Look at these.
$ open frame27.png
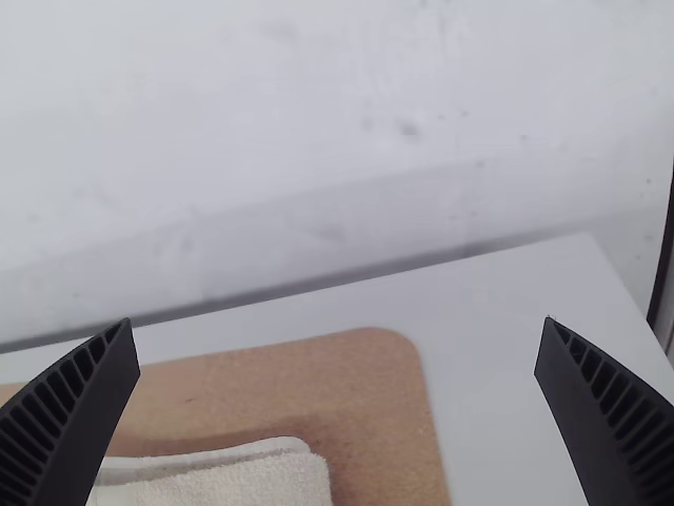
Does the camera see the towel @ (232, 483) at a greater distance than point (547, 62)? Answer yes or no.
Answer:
no
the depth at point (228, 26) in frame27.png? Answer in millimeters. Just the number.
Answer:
587
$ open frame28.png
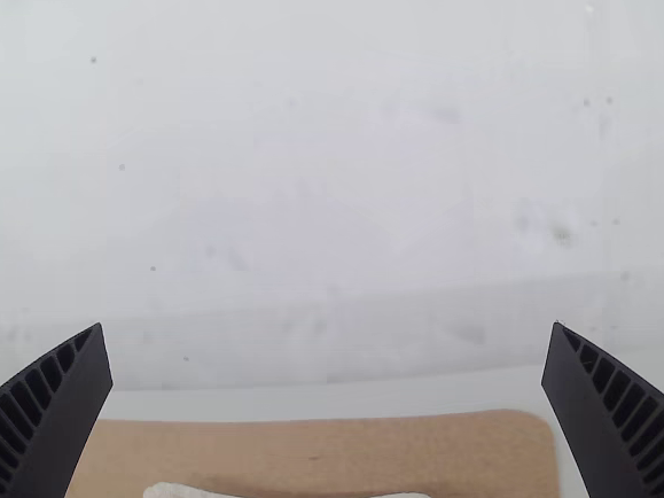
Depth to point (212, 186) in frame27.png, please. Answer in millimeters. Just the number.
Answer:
725
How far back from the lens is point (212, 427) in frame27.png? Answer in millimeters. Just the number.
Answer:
396
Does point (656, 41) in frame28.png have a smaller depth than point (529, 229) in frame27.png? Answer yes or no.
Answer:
yes
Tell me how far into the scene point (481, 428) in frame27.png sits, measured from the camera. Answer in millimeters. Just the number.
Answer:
354
